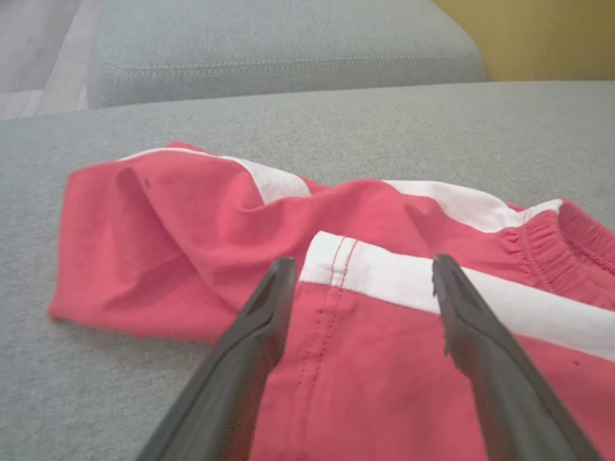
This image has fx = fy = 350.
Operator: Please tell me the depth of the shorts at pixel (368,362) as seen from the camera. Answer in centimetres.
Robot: ~12.0cm
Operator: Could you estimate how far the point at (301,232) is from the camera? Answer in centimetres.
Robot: ~15.0cm
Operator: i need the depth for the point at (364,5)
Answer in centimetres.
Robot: ~50.2cm
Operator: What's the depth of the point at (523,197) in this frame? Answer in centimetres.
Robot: ~20.9cm
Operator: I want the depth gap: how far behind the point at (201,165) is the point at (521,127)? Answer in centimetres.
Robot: ~11.3cm
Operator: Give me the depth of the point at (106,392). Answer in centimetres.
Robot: ~14.1cm
